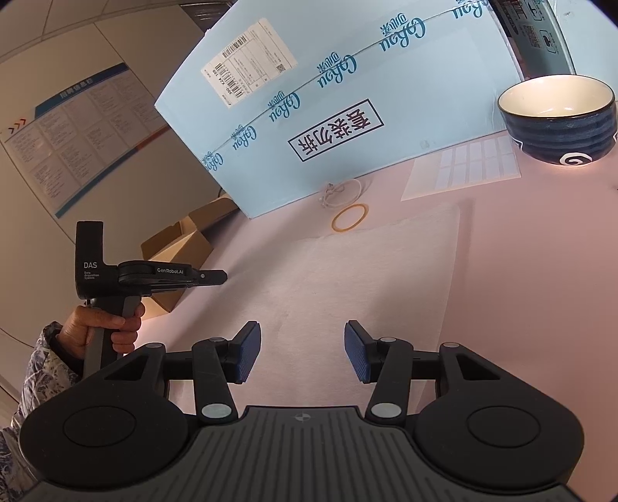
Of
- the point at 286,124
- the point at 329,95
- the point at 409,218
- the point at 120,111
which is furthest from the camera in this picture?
the point at 120,111

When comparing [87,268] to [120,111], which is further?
[120,111]

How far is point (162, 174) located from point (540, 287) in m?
2.138

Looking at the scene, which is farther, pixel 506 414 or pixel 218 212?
pixel 218 212

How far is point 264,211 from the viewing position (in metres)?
0.491

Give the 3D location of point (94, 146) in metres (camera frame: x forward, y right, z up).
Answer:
(1.434, -1.352, 0.736)

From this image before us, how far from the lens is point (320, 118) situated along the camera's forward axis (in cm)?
32.6

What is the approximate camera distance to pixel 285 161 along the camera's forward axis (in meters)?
0.396

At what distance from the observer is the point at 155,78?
1.849 metres

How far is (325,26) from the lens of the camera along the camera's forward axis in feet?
0.760

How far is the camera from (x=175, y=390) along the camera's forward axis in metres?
0.237

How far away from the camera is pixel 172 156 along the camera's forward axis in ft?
6.304

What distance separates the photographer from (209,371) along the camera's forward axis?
0.076 metres

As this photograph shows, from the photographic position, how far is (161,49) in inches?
74.85

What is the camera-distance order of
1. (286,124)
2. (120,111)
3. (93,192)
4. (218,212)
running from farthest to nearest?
(120,111)
(93,192)
(218,212)
(286,124)

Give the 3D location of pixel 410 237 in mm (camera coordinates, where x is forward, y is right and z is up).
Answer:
(217, 87, 17)

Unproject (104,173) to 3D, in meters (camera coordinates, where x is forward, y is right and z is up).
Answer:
(1.488, -1.256, 0.546)

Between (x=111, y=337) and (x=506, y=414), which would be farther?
(x=111, y=337)

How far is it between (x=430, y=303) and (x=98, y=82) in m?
2.439

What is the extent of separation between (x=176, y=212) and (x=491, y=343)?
2049mm

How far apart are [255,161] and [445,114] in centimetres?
27.9

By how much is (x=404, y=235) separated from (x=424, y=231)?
0.017 m

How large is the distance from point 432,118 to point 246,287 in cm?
28.5
